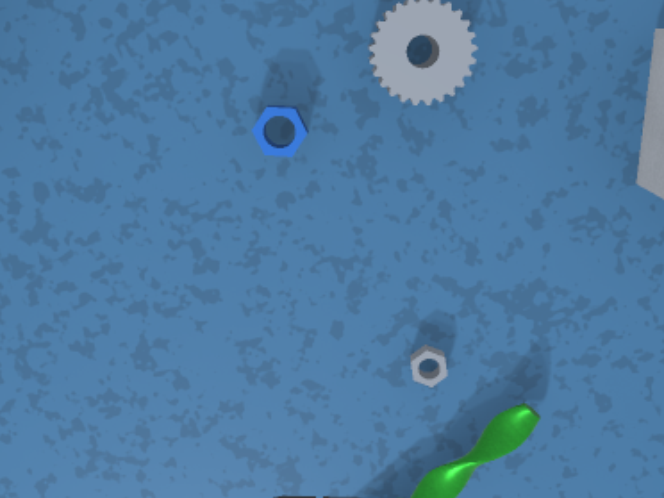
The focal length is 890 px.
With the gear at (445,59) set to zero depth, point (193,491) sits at 55 mm.
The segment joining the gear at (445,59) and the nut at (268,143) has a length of 52 mm.
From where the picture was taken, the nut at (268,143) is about 235 mm away.
